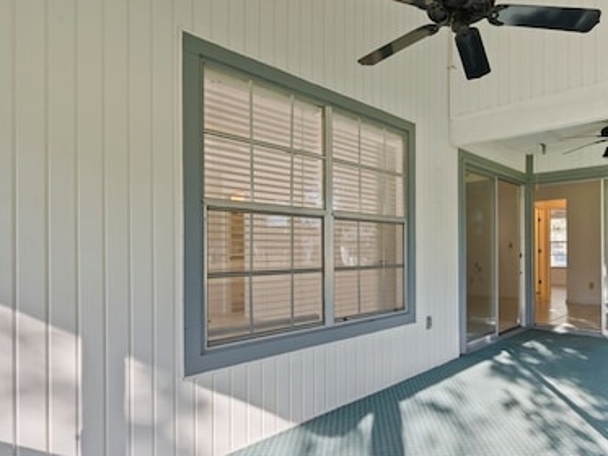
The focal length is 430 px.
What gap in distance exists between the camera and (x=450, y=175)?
14.9 ft

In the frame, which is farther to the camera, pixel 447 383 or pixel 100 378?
pixel 447 383

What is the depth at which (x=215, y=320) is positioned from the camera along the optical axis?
9.06ft

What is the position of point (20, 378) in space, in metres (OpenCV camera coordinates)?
(-1.22, 0.68, 2.11)

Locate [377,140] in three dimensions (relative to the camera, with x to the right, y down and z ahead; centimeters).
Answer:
(69, -78, 385)

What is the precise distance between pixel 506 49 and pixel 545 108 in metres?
0.80

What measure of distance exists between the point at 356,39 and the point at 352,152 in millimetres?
915

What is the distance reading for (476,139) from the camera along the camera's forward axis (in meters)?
4.38

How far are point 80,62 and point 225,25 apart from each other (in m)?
0.90

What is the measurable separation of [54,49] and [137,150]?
0.54 meters

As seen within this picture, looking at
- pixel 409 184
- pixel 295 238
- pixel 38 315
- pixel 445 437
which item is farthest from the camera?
pixel 409 184

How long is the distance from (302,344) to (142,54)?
6.62ft

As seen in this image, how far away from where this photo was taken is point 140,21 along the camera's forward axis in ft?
8.36

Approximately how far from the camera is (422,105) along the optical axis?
13.9 ft

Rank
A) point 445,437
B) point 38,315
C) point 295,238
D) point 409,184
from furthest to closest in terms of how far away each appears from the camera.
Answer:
point 409,184, point 295,238, point 445,437, point 38,315

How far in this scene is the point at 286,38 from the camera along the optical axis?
314cm

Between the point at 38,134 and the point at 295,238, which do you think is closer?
the point at 38,134

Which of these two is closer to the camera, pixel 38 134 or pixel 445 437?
pixel 38 134

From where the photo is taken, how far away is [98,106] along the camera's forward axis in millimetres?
2392

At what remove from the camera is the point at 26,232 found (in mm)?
2166

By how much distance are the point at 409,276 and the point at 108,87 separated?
9.12ft

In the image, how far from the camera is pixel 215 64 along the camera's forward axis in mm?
2816

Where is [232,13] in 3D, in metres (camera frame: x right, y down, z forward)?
(-0.40, -1.32, 2.88)
